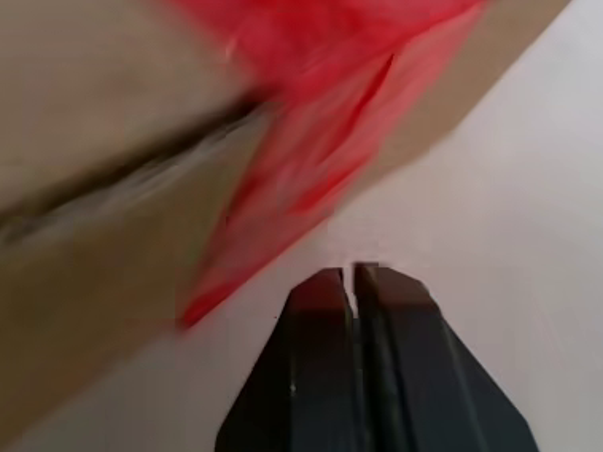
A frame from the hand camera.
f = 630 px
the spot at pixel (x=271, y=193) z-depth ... 3 inches.
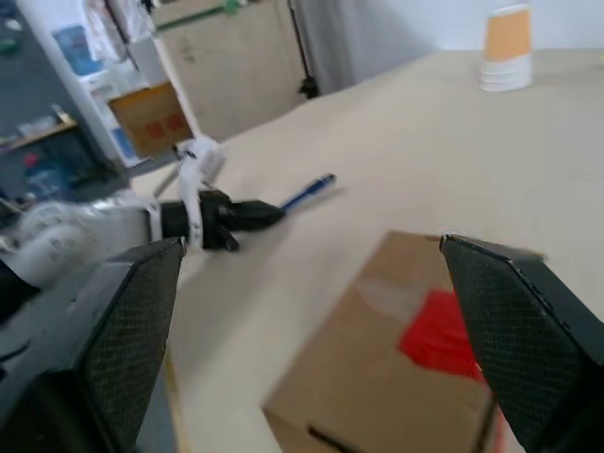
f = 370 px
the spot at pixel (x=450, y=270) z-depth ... 4 inches.
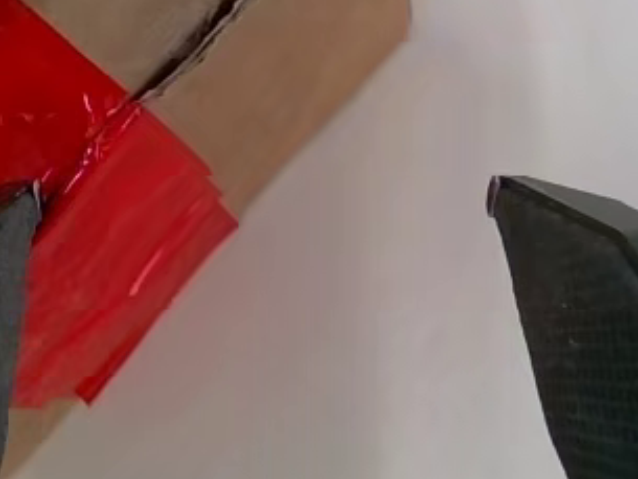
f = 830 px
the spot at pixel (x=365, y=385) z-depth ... 5 inches.
